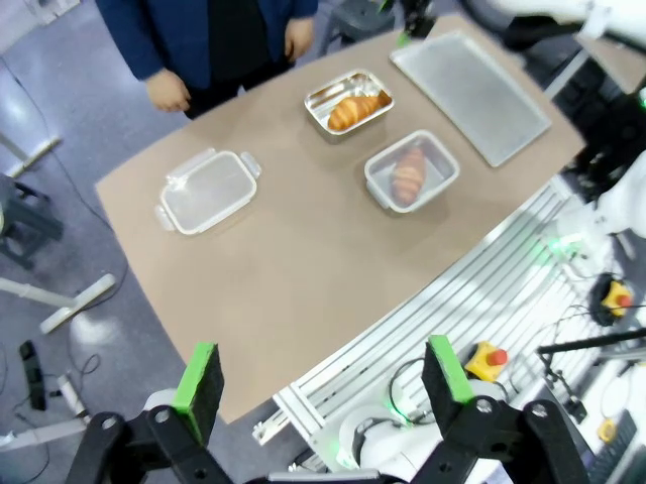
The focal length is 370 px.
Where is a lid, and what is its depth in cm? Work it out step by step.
Position in the image: (209, 188)
Edges: (163, 218), (252, 159)
Span in the image = √((252 − 163)² + (218 − 159)²) = 107 px
Real span ≈ 22.6 cm
Distance = focal length × real span / span in the image = 370 × 22.6 / 107 = 78.1 cm
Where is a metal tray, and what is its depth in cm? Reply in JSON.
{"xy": [350, 101], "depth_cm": 77.1}
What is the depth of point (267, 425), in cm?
132.7
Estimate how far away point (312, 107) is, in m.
0.793
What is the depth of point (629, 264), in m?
1.827
